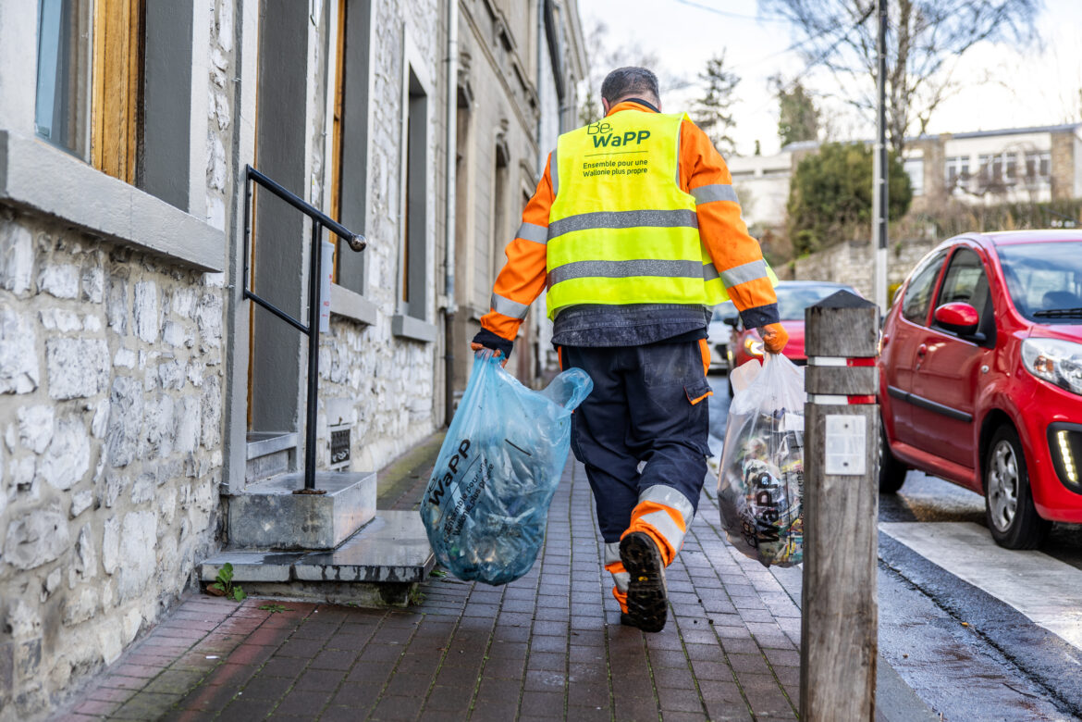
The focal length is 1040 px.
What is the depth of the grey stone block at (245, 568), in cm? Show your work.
Endpoints: (200, 565), (293, 568)
Physical span ≈ 32.8 cm
Span in pixels = √((293 - 200)² + (568 - 565)²) = 93 px
Depth = focal length · physical span / span in pixels = 1040 · 32.8 / 93 = 366.8 cm
